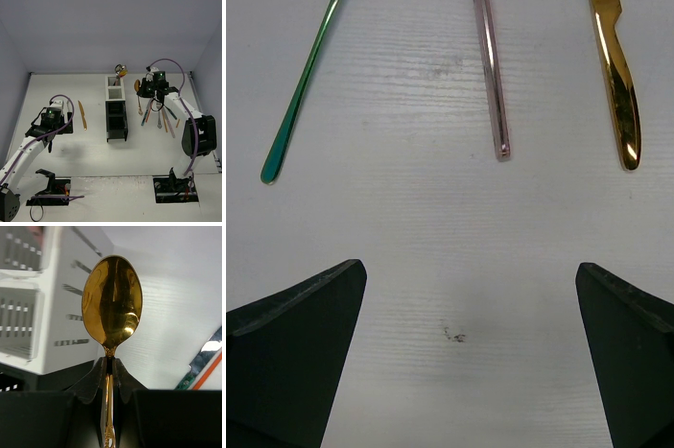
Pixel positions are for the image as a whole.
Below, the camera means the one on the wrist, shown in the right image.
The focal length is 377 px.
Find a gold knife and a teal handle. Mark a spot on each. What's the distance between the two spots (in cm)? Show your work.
Gold knife: pixel (617, 87), depth ≈ 24.6 cm
Teal handle: pixel (296, 106), depth ≈ 25.2 cm
Gap in the image plane ≈ 21.6 cm
Depth gap = 25.2 - 24.6 = 0.6 cm
Total distance = √(gap in the image plane² + depth gap²) = √(21.6² + 0.6²) = 21.6 cm
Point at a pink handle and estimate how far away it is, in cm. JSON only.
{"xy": [492, 77], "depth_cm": 24.8}
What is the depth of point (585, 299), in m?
0.141
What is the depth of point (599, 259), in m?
0.262
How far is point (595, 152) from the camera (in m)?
0.254
